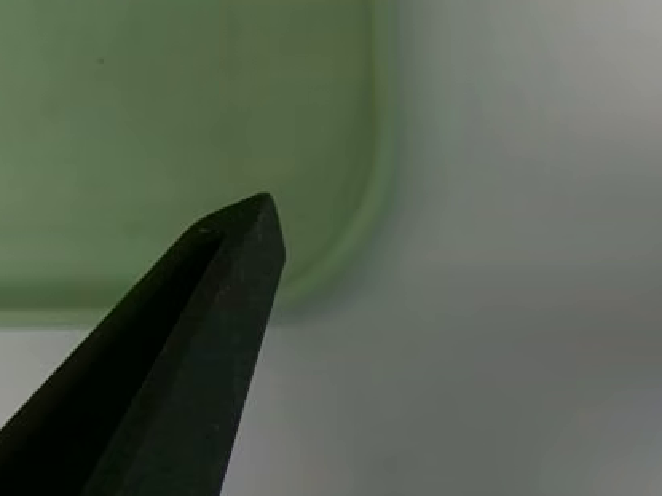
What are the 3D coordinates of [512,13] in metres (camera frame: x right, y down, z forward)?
(0.034, -0.043, 0.189)

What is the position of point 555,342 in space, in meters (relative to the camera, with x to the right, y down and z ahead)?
(0.042, 0.018, 0.189)

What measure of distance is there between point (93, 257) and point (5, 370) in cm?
3.1

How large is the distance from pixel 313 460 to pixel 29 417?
0.396 feet

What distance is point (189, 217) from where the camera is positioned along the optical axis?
0.691 ft

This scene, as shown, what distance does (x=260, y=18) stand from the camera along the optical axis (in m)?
0.204

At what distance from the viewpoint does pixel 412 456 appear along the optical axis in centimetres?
20.0

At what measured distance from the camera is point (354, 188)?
19.9cm

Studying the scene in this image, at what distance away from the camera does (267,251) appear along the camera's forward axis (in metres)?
0.122

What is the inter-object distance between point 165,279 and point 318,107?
3.93 inches

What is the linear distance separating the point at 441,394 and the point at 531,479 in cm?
2.4

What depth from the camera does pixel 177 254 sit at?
111 mm

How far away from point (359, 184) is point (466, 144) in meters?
0.021

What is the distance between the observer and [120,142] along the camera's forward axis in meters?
0.215

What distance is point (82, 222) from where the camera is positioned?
0.218 meters

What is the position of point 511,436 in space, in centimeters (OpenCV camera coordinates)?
(3.4, 3.6, 19.3)

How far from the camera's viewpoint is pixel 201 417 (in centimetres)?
10.1
